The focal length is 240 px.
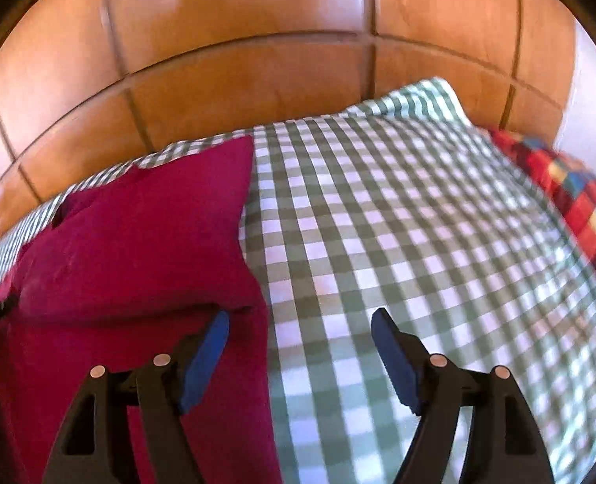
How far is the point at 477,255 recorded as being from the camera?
6.63 inches

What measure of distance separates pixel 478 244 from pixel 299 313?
17.5 cm

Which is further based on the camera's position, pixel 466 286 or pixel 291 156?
pixel 291 156

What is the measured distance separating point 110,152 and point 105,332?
37.9 centimetres

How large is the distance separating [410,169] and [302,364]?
23.6 cm

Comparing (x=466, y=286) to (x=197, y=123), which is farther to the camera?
(x=197, y=123)

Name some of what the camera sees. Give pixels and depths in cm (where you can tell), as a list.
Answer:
- red plaid cloth (566, 185)
- garment (142, 240)
- bare bedcover (417, 232): 18.9 cm

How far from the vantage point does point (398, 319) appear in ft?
0.467

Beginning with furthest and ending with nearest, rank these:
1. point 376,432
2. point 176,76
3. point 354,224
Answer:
1. point 176,76
2. point 354,224
3. point 376,432

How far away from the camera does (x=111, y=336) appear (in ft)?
0.437

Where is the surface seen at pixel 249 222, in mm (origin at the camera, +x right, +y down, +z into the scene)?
(-43, -17, 208)

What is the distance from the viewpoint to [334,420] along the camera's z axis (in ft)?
0.343

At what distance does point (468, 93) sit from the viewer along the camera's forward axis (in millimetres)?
319

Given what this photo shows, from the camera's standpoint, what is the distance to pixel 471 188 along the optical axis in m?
0.226

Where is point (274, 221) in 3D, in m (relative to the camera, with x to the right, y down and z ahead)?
(-0.021, -0.018, 0.206)

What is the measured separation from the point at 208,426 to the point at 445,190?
11.65 inches

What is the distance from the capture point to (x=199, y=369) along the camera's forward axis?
7.4 cm

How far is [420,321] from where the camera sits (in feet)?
0.456
